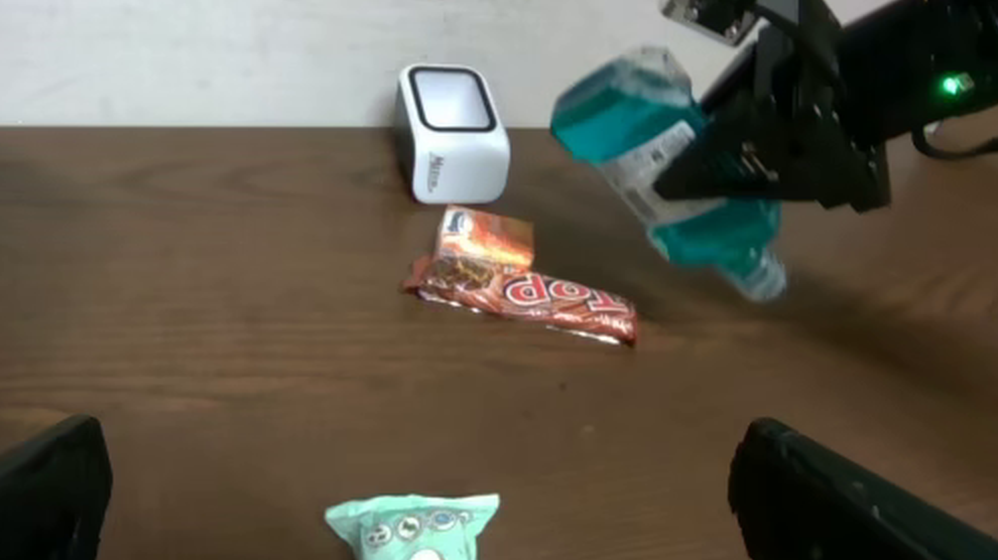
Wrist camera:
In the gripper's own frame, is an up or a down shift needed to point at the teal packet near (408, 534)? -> down
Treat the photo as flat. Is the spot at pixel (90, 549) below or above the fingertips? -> below
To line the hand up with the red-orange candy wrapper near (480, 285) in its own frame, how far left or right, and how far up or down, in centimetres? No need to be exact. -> 5 cm right / 18 cm down
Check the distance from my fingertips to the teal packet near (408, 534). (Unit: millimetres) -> 234 mm
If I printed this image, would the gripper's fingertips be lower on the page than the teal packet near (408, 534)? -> no
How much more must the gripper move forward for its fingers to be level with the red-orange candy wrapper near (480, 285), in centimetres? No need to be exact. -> 34 cm
